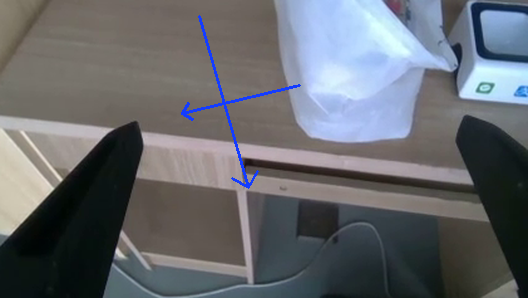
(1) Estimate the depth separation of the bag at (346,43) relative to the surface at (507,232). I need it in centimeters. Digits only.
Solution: 24.5
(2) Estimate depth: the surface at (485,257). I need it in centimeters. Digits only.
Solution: 86.6
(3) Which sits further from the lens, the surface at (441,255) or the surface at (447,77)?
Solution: surface at (441,255)
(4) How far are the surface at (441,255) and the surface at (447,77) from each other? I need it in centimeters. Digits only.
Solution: 71.8
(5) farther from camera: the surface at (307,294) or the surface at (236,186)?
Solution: surface at (307,294)
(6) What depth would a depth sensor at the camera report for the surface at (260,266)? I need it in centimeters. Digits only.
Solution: 107.9
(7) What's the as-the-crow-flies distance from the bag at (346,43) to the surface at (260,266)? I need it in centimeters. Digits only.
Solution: 83.1
